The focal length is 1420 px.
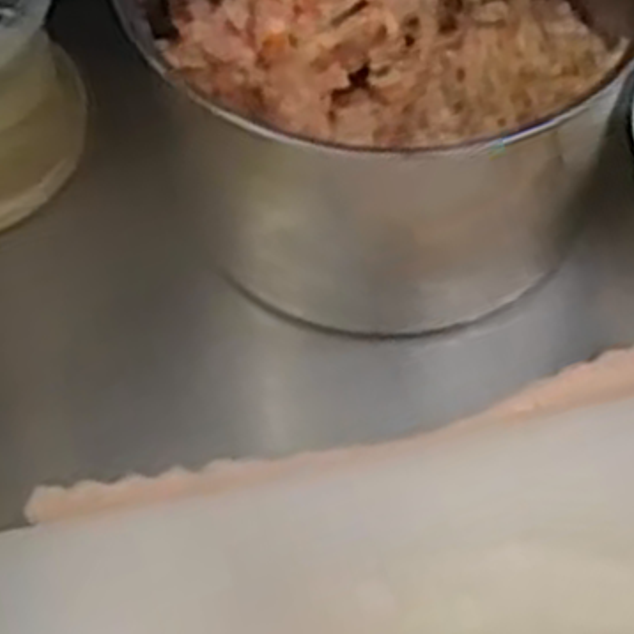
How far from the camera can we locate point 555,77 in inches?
19.77

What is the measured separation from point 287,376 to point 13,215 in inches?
5.24

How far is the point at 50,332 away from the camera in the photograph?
0.57 metres

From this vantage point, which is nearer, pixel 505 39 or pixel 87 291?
pixel 505 39

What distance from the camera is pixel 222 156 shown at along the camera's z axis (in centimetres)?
46.8

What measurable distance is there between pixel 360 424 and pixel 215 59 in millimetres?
197

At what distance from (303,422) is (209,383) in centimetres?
4.4

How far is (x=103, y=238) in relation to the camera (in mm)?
563

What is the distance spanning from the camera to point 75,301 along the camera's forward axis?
56.8 cm

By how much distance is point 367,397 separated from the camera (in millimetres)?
604

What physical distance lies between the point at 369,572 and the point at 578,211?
0.15m

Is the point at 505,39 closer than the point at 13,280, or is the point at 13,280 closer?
the point at 505,39

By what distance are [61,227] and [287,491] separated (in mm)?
162

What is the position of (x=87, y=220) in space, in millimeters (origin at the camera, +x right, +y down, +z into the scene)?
(-90, -38, 560)

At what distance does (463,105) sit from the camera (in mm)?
495

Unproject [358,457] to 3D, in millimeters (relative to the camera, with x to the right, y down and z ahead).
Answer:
(14, 46, 471)

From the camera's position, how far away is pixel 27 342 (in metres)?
0.57

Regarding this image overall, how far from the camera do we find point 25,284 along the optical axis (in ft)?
1.84

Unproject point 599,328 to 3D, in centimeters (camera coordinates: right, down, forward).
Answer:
(11.0, 0.4, 55.2)

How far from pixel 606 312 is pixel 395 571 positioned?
0.515ft
